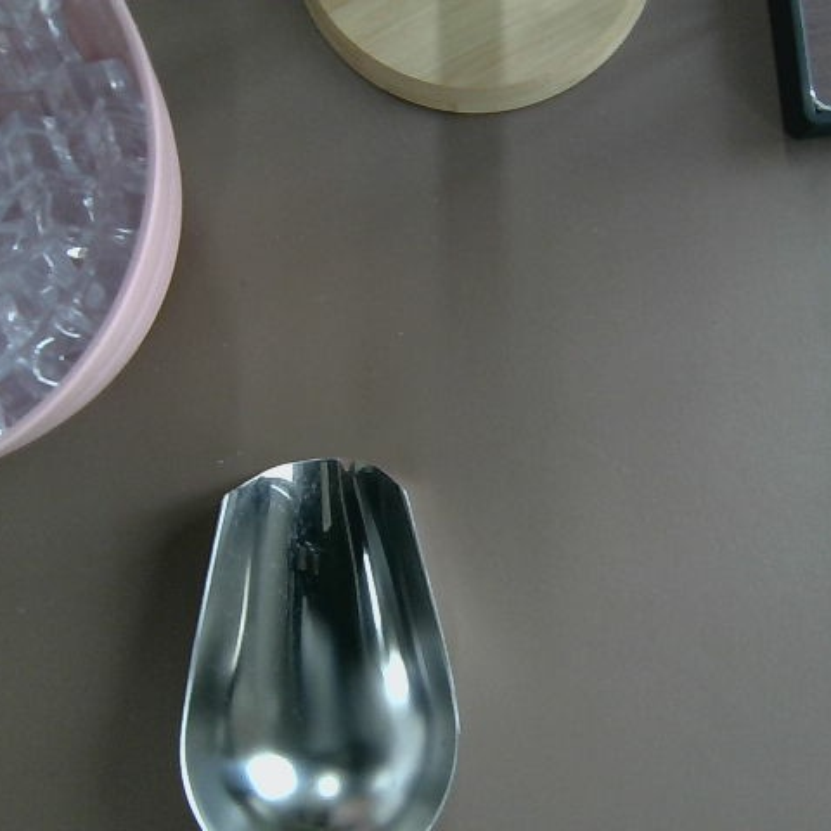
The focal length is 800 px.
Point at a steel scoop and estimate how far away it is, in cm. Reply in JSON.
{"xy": [322, 717], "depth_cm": 28.9}
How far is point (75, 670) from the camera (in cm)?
31.5
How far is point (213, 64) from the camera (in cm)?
32.2
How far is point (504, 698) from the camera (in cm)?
31.3
